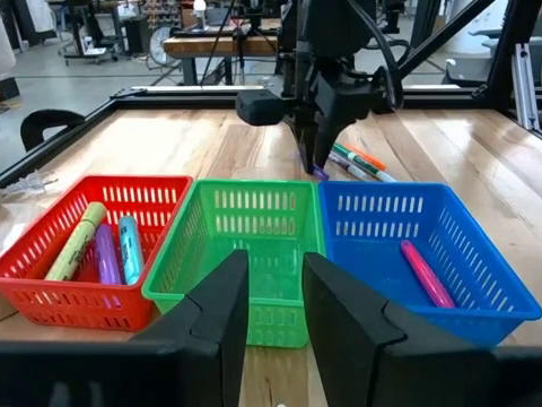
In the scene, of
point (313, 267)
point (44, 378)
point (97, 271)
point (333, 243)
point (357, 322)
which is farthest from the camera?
point (333, 243)

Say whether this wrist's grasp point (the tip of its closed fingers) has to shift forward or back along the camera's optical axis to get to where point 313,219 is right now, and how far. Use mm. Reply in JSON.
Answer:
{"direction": "forward", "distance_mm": 178}

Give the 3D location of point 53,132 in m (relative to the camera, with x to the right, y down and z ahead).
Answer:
(-0.385, -0.125, 0.622)

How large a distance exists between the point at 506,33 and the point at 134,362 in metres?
0.803

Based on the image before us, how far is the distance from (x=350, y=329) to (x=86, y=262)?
0.298 m

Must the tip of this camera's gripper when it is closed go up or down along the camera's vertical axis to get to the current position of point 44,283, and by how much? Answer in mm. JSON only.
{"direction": "down", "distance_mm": 33}

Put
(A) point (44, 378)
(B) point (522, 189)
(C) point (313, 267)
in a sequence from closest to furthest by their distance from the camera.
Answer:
(A) point (44, 378), (C) point (313, 267), (B) point (522, 189)

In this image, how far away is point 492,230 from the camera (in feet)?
1.215

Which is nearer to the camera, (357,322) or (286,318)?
(357,322)

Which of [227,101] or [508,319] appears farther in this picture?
[227,101]

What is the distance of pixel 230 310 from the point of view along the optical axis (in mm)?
68

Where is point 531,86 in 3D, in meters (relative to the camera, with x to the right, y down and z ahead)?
(0.434, -0.196, 0.634)

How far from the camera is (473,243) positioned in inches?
10.80

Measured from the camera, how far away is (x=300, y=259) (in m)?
0.334

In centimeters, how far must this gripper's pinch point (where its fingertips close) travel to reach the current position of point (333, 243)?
25.0

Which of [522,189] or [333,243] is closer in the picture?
[333,243]

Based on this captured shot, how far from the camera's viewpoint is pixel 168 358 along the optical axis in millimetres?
34

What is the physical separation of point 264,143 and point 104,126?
31.3cm

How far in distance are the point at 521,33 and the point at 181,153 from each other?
0.608 m

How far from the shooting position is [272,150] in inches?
21.39

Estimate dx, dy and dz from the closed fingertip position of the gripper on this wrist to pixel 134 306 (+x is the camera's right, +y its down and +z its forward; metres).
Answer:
(-0.095, 0.049, 0.129)

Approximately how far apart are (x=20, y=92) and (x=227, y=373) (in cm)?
398.1

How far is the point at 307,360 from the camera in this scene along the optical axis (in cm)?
24.5

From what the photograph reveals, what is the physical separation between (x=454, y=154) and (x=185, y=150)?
0.389m

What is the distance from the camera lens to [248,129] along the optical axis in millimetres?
625

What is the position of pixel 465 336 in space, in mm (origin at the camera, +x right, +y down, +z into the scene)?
(118, 81, 227)

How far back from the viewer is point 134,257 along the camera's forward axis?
0.972ft
